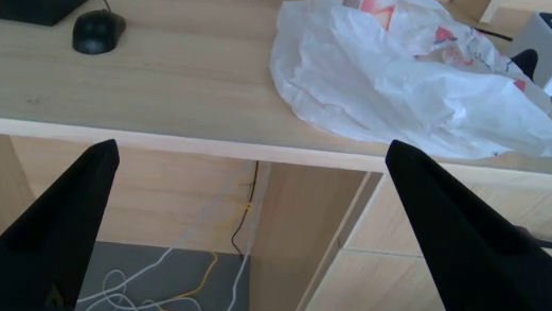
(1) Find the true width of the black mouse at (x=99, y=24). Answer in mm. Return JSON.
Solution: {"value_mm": 50}
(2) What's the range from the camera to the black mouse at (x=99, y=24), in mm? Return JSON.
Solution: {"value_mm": 402}
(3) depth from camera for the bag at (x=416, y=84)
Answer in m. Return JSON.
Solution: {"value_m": 0.249}
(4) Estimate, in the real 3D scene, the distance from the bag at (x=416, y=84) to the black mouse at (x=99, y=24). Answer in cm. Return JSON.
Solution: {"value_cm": 34.2}
